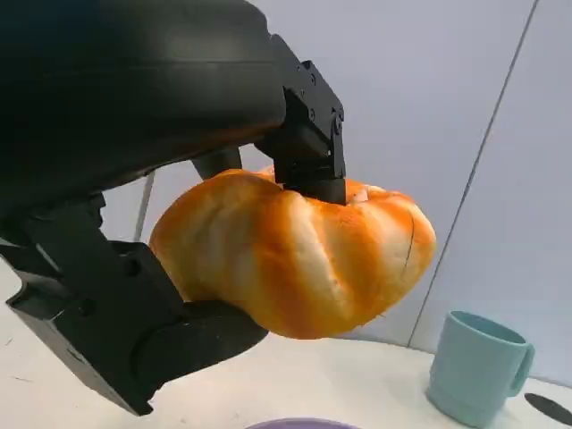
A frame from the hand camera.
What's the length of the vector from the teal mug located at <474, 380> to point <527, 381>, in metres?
approximately 0.237 m

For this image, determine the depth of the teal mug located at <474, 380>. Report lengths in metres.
approximately 0.355 m

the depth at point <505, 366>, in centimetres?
approximately 34.8 cm

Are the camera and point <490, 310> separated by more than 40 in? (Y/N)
N

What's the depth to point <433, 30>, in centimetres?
approximately 41.9 cm

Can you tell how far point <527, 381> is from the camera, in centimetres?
approximately 51.1 cm

